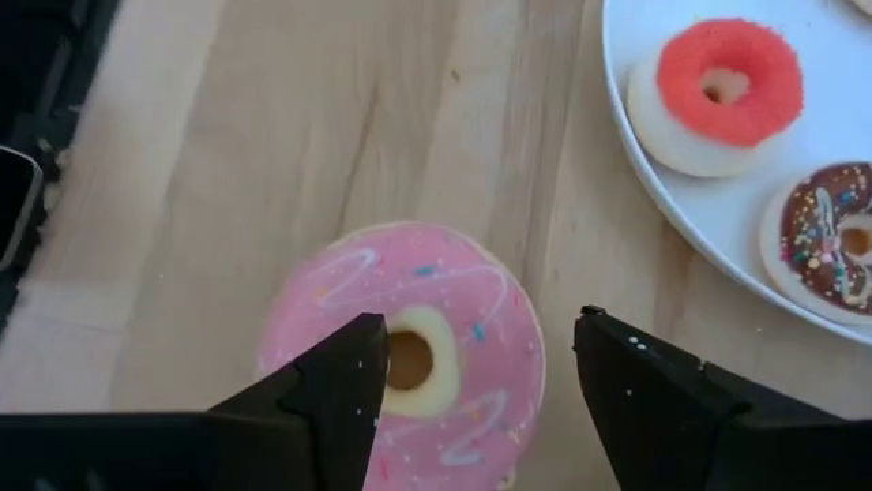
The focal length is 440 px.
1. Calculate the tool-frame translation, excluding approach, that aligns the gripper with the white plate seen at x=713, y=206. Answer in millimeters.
72 millimeters to the right, 21 millimeters up.
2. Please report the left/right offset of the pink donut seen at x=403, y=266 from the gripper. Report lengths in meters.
0.020 meters to the left.
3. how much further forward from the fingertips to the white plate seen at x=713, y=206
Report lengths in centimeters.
Roughly 3.3 centimeters.
